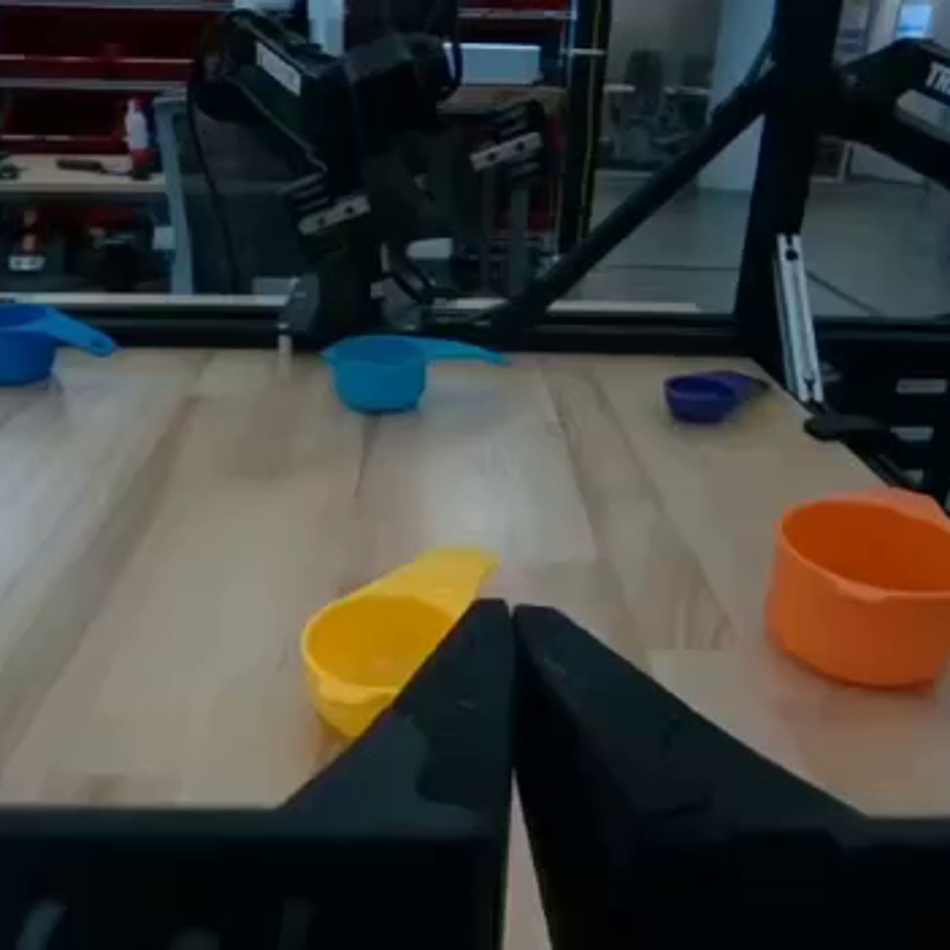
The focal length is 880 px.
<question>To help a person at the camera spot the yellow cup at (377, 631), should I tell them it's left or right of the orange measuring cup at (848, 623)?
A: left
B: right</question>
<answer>A</answer>
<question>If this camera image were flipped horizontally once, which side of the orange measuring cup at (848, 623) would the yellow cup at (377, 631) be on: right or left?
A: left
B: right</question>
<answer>B</answer>
